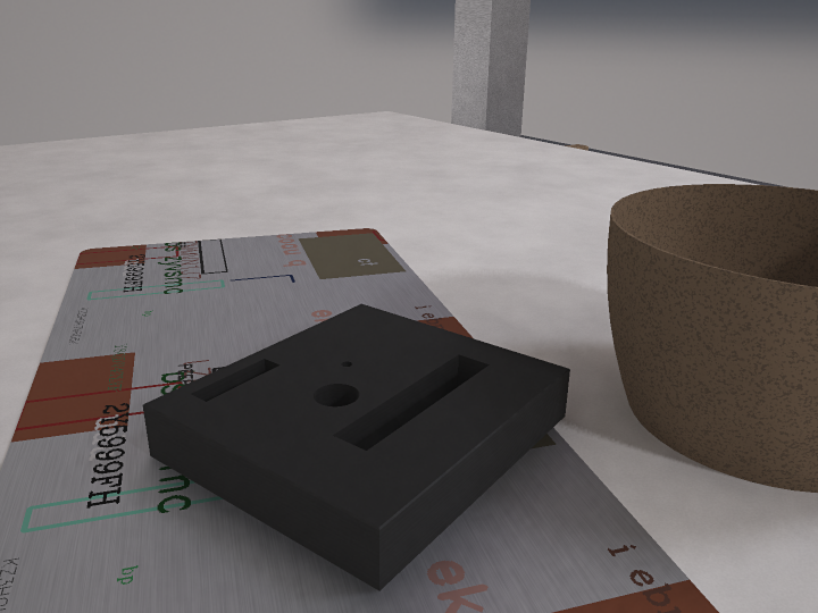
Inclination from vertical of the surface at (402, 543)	0°
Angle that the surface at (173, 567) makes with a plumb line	90°
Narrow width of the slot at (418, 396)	0.015 m
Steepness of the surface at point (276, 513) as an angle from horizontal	90°
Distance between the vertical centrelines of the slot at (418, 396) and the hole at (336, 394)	0.030 m
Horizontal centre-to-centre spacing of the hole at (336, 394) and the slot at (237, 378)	0.041 m
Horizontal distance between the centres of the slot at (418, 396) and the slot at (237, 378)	0.070 m
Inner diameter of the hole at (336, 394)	0.017 m
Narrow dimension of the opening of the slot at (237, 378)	0.009 m
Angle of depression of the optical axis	23°
